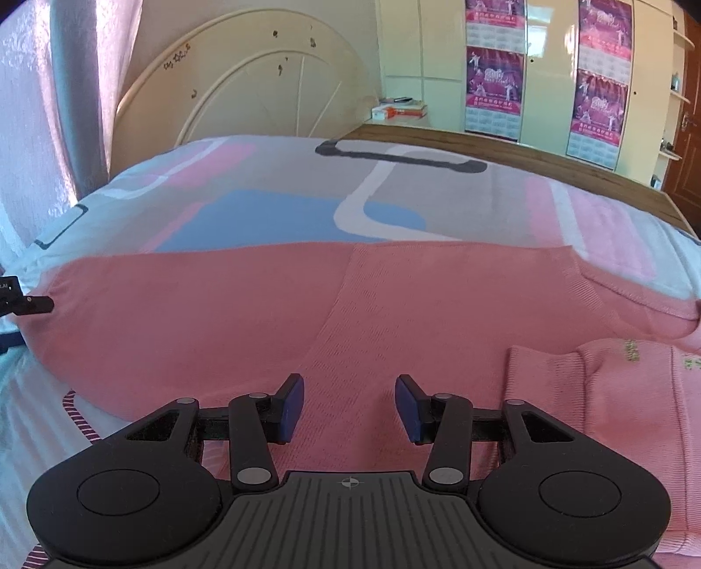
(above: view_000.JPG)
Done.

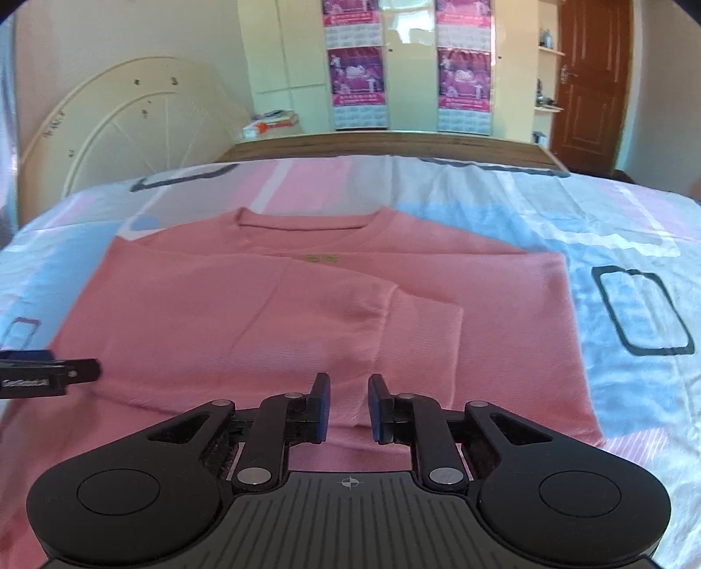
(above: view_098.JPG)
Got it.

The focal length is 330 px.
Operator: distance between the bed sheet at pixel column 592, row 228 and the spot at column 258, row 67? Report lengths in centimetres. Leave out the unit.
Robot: 248.0
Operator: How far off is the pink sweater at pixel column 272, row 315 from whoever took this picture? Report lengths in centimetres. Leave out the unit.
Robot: 23.3
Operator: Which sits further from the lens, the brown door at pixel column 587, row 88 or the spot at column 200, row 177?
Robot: brown door at pixel column 587, row 88
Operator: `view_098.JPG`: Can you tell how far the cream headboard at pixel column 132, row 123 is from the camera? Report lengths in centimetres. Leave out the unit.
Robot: 100.0
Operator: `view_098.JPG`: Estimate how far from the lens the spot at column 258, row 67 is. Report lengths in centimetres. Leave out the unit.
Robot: 188.0
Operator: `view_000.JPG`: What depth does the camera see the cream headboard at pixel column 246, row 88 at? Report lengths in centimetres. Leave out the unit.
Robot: 92.9
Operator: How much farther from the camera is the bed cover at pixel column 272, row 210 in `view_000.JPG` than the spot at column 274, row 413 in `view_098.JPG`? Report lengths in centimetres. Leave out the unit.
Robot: 24.9
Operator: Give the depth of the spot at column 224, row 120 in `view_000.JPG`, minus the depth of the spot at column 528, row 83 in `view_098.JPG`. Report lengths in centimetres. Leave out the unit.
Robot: -77.1
